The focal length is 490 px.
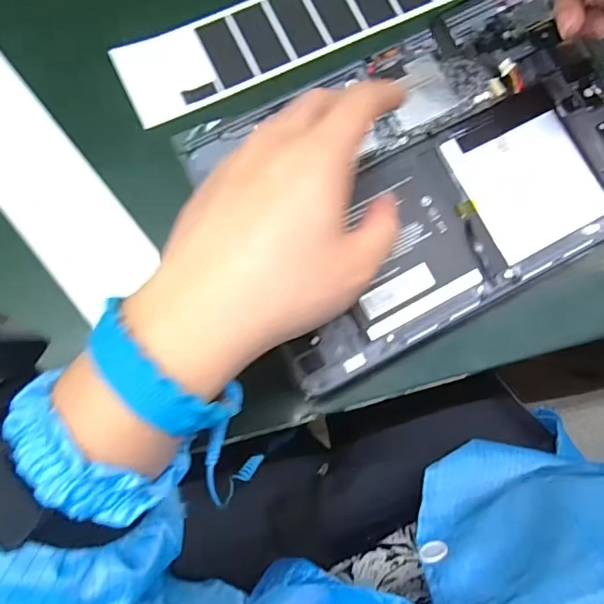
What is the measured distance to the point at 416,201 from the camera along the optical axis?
0.959 ft

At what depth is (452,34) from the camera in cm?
30.7

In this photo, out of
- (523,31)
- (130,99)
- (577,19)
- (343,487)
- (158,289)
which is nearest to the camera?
(158,289)

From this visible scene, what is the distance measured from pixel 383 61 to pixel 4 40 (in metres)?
0.248

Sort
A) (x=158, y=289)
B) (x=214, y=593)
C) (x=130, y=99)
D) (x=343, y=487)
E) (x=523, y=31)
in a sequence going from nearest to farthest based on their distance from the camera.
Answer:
(x=158, y=289) → (x=523, y=31) → (x=130, y=99) → (x=214, y=593) → (x=343, y=487)

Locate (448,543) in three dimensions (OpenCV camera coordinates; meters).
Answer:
(0.100, 0.163, 0.320)

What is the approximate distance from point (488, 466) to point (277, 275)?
0.931ft

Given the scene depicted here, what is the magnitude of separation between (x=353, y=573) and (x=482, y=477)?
0.397 ft

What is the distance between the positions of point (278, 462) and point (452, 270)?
0.290 m

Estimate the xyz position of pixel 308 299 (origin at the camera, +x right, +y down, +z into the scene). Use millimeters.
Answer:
(3, -1, 192)

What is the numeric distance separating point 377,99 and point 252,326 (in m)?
0.114

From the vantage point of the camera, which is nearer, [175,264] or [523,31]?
[175,264]

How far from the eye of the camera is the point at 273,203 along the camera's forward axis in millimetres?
187

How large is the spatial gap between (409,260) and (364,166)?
0.064 m

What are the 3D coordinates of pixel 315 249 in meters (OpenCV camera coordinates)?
(0.006, -0.020, 0.192)

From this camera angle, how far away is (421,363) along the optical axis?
303 mm

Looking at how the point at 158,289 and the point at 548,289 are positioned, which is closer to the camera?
the point at 158,289

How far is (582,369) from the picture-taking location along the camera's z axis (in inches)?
31.88

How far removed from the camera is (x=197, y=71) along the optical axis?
33.9 cm

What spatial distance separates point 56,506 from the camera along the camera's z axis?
18.1cm

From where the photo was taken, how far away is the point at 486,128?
0.968 ft

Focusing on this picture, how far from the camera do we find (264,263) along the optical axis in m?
0.184

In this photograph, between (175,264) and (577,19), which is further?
(577,19)
